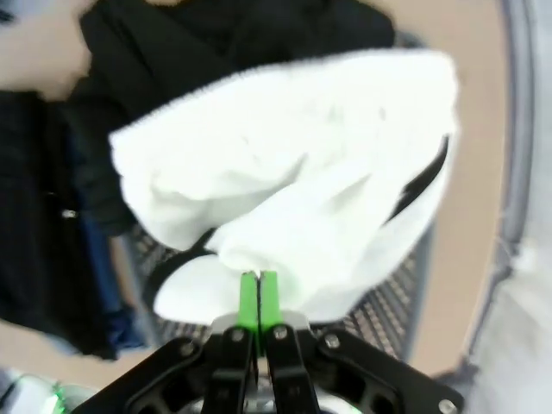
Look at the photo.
By my estimate, the point at column 454, row 43 is 27 centimetres from the camera.
The distance between the camera and the point at column 492, row 135 comes out to 31 centimetres.
The depth gap between the point at column 254, row 91 and the farther point at column 105, row 260 is 14 centimetres.
Comparing how far the point at column 167, row 25 and the point at column 414, row 40 are from the camera, the farther is the point at column 414, row 40.
Seen from the camera, the point at column 296, row 48 lies at a depth of 16 centimetres.
